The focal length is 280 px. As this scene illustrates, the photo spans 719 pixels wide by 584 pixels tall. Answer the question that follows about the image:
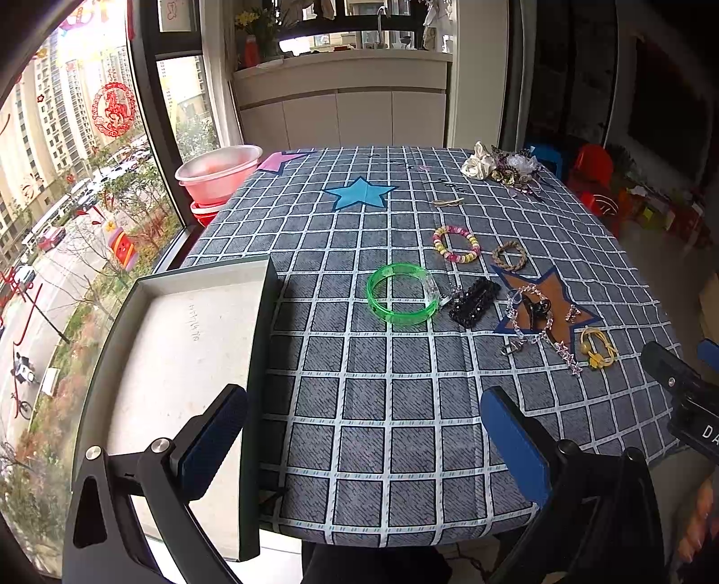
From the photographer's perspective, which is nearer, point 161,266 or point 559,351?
point 559,351

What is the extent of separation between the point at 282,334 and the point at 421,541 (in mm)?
220

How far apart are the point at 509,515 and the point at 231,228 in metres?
0.494

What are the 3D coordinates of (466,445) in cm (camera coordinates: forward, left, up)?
(18.4, -7.9, -10.6)

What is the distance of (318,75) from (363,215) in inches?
47.67

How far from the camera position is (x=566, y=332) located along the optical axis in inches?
9.52

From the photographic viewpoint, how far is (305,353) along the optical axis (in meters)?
0.247

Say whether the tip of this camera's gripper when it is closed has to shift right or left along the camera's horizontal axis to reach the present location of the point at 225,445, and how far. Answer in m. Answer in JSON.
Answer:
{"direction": "left", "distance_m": 0.048}

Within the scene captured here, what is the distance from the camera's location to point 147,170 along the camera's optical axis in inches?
31.47

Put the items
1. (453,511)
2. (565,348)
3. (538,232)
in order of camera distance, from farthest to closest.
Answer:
(538,232), (565,348), (453,511)

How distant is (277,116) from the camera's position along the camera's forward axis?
116.9cm

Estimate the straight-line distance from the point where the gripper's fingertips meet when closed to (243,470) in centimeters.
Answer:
11.0

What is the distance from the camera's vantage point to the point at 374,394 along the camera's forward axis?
218 mm

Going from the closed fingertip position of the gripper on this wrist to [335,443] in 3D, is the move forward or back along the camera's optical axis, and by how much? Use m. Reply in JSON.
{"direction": "forward", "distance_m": 0.062}

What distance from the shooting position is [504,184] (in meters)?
0.472

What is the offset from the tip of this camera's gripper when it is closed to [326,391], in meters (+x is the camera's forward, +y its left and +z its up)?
(0.091, 0.030, -0.035)

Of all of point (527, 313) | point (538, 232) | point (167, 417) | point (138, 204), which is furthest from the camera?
point (138, 204)

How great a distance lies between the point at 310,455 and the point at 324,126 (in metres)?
1.514

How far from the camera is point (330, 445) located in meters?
0.191

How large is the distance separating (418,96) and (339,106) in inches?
16.07

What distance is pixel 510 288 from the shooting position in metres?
0.287

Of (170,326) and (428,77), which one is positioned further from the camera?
(428,77)

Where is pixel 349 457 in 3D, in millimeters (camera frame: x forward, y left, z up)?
(186, 10, -111)

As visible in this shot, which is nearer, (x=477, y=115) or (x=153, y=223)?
(x=153, y=223)

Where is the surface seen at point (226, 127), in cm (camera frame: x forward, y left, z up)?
(110.5, 71.9, 95.0)

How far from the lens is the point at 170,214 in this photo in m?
1.020

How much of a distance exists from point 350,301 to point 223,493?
8.52 inches
